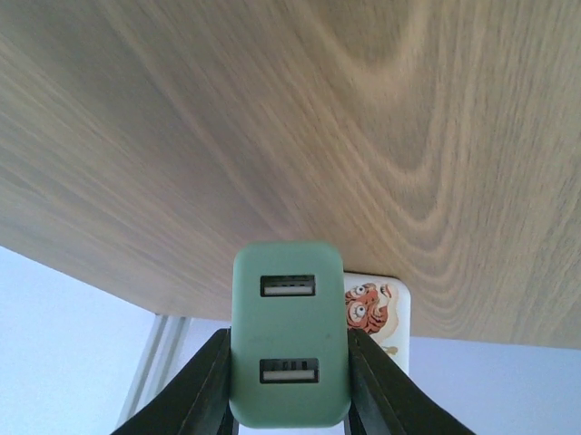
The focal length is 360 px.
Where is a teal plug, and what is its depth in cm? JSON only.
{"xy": [289, 323], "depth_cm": 7.9}
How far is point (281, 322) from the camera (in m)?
0.079
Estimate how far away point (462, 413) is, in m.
0.260
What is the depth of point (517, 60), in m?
0.068
